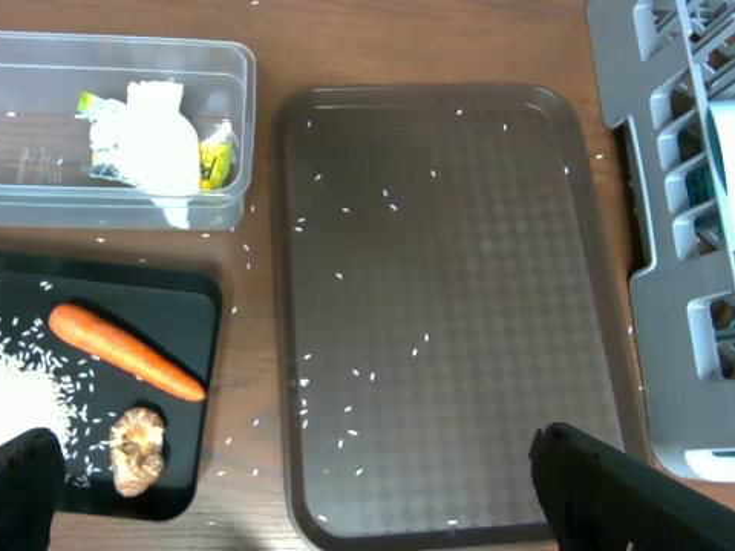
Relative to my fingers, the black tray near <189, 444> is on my left.
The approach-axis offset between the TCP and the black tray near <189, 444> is 0.229 meters.
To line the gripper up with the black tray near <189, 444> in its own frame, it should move 0.089 meters left and 0.226 meters down.
